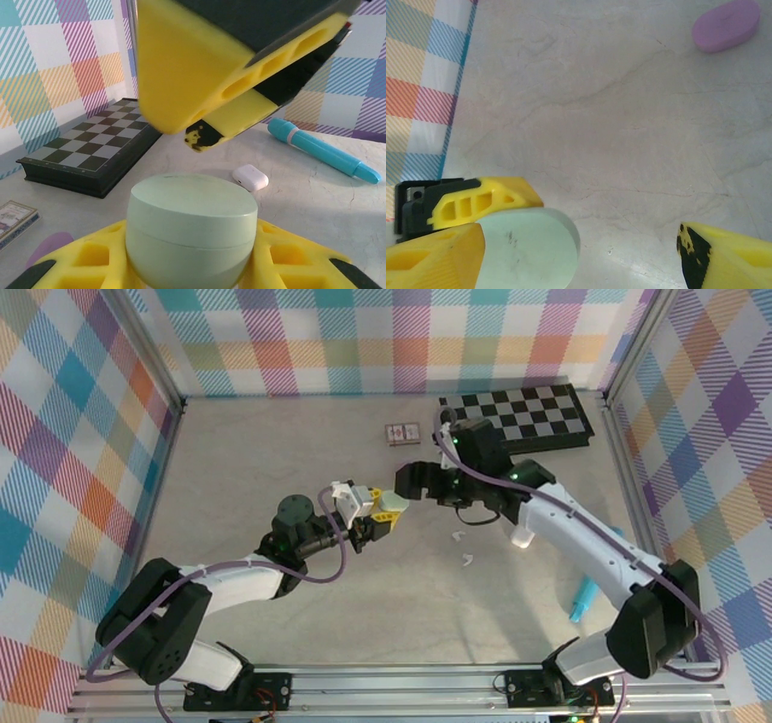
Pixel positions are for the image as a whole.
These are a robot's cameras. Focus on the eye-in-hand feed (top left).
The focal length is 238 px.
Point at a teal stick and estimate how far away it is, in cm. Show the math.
Position in the image: (326, 150)
Edge pixels: (268, 122), (380, 180)
Span in the image = √((380 - 268)² + (180 - 122)²) = 126 px
Actual span ≈ 23.7 cm
Depth = focal length · actual span / span in the image = 238 · 23.7 / 126 = 44.8 cm
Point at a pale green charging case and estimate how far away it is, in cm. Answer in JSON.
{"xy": [190, 222], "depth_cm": 5.5}
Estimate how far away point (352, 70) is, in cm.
55.7
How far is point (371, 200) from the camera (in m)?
0.37
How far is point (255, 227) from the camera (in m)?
0.07
